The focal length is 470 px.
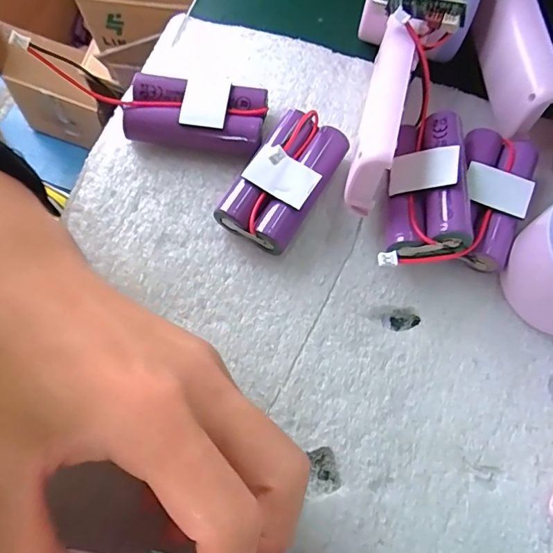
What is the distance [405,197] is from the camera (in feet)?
0.69

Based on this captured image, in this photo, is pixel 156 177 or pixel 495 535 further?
pixel 156 177

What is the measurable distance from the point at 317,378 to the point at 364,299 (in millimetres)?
42

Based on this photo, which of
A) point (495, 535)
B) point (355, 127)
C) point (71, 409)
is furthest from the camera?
point (355, 127)

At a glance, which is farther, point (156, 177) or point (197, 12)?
point (197, 12)

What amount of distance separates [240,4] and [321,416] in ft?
0.80

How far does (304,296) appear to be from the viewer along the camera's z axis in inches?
8.35

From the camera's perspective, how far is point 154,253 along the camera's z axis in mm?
213

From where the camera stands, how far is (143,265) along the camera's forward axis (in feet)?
0.69

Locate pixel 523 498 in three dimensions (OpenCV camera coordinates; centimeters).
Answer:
(9.9, 8.9, 18.8)

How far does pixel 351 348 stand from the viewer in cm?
20.7

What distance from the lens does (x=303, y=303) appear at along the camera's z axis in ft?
0.69

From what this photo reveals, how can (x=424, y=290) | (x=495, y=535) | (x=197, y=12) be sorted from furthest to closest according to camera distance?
(x=197, y=12) → (x=424, y=290) → (x=495, y=535)

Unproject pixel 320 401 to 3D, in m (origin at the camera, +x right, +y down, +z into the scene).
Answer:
(0.018, 0.053, 0.197)

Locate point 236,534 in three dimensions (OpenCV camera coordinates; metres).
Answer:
(-0.010, 0.066, 0.120)

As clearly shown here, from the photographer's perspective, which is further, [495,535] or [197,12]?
[197,12]

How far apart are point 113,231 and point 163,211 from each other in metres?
0.03

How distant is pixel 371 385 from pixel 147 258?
0.371 ft

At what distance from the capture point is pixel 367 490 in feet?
0.61

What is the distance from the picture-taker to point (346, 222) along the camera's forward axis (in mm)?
224

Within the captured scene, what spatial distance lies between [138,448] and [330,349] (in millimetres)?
103

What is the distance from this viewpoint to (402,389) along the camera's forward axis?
20.2 cm

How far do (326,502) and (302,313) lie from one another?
0.08m
